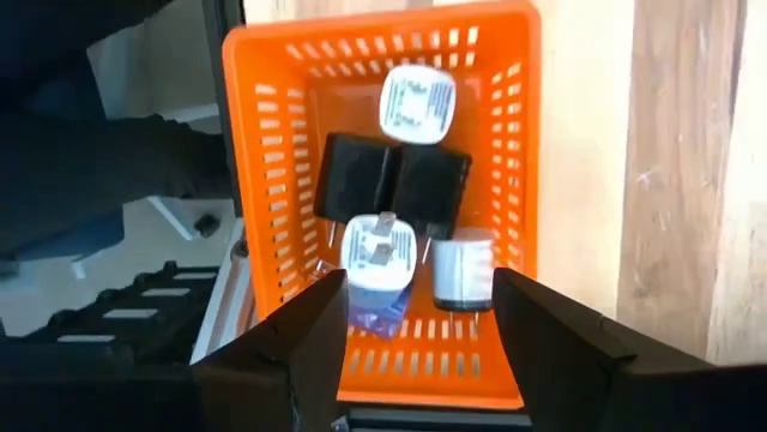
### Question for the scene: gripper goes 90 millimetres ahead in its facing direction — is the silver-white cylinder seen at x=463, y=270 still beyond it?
No

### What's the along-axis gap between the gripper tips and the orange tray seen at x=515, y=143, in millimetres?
55

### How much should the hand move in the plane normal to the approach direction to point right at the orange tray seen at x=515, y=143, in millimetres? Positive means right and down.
(37, -30)

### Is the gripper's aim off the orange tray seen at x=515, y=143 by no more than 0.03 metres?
No

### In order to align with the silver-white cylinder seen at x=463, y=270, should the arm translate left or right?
right

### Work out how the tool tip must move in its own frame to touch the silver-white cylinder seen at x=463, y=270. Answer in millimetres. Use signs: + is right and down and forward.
(21, 28, 59)

